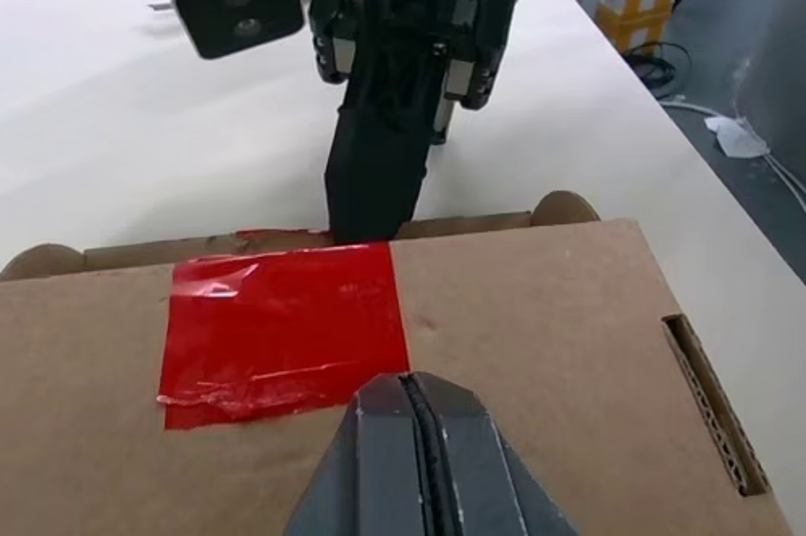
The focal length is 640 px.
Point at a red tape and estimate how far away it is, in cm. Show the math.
Position in the image: (283, 333)
Opposite edges: (165, 348), (400, 315)
Size in the image = √((400 − 165)² + (348 − 315)²) = 237 px
Physical size ≈ 4.3 cm
Distance = focal length × physical size / size in the image = 640 × 4.3 / 237 = 11.6 cm
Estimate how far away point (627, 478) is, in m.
0.095
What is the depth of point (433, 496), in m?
0.066
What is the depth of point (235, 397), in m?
0.107
